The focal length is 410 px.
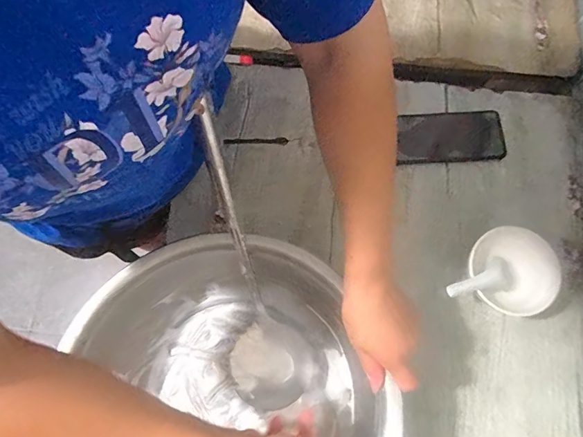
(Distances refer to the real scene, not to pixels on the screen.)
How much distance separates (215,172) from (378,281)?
0.649 ft

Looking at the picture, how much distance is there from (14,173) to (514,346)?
57.9cm

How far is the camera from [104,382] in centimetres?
32.7

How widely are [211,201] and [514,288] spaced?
42.0 centimetres

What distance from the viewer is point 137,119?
261mm

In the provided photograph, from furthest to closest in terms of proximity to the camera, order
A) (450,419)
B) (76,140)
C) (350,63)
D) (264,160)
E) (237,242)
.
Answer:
(264,160)
(450,419)
(237,242)
(350,63)
(76,140)

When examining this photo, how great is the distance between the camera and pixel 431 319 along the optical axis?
556mm

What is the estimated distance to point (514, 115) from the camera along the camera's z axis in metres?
0.63

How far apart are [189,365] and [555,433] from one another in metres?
0.47

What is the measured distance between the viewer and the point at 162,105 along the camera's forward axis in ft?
0.87

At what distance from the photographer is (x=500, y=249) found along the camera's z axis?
0.53 meters

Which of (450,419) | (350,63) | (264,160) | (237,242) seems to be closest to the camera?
(350,63)

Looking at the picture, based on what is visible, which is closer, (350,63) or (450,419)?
(350,63)

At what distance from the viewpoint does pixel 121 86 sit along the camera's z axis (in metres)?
0.24

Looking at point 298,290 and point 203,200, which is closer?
point 298,290

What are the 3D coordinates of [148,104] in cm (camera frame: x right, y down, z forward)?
(-9.0, -7.1, 25.9)

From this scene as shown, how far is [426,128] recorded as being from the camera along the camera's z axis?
0.62 meters

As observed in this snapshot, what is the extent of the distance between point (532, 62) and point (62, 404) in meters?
0.74

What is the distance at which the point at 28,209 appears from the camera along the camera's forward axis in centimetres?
27.0

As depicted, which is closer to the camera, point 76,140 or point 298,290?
point 76,140

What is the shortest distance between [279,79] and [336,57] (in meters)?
0.32

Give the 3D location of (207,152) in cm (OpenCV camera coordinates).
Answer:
(-8.4, -6.6, 41.3)

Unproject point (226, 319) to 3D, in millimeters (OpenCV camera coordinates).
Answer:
(-86, 135, 550)
